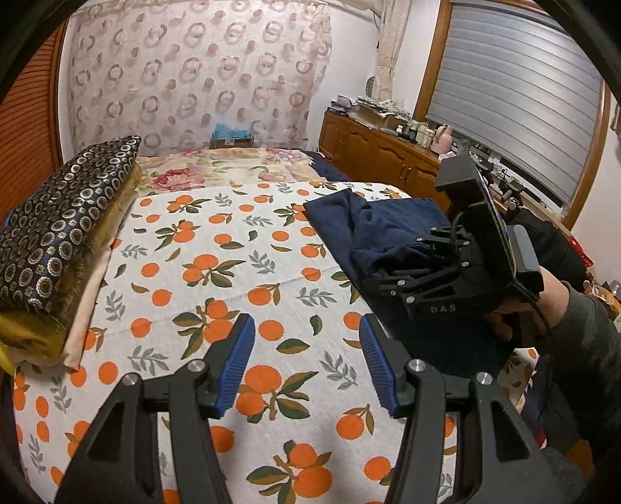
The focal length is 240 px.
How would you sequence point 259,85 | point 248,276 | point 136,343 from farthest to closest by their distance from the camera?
point 259,85 > point 248,276 > point 136,343

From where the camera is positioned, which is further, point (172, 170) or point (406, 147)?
point (406, 147)

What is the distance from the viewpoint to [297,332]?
0.667ft

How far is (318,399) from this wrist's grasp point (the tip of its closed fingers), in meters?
0.08

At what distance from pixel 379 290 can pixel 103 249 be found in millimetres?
309

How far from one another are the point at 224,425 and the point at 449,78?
2295 mm

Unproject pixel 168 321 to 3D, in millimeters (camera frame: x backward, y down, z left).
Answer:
(-181, 57, 125)

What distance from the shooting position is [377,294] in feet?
0.79

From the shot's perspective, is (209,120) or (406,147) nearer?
(406,147)

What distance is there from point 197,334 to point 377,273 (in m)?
0.18

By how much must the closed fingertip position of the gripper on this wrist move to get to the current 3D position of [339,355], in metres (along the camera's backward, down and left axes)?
(-0.062, 0.049, -0.027)

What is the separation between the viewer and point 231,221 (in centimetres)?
30.2

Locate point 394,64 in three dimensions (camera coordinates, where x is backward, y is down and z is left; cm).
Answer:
(-155.3, -177.8, -78.3)

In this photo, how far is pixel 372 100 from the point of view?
156.1 cm

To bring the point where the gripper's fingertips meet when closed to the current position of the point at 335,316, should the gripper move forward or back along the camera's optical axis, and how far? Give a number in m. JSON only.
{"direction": "forward", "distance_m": 0.092}

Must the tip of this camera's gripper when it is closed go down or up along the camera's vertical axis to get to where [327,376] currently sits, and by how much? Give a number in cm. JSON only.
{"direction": "down", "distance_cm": 6.1}

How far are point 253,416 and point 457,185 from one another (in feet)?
0.70

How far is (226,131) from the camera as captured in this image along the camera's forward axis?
171.6 centimetres

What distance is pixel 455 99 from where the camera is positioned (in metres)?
1.31

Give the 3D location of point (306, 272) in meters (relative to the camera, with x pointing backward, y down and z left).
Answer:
(-0.260, 0.016, 0.002)

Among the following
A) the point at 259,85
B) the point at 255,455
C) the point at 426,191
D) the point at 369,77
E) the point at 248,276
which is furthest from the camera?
the point at 369,77

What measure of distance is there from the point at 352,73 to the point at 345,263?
8.008 feet

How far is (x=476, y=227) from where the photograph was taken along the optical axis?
0.446ft

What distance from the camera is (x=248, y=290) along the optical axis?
0.742ft

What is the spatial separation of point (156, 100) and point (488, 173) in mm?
2410

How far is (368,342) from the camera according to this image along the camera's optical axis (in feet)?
0.34

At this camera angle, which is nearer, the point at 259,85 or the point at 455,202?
the point at 455,202
